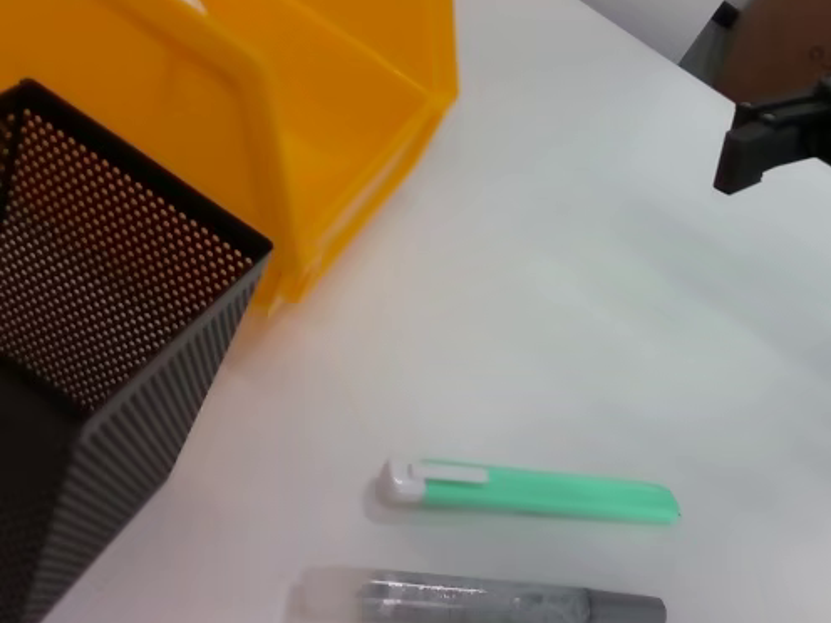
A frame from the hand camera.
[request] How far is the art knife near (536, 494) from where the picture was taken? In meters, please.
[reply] 0.372
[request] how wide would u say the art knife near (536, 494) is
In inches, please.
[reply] 0.6
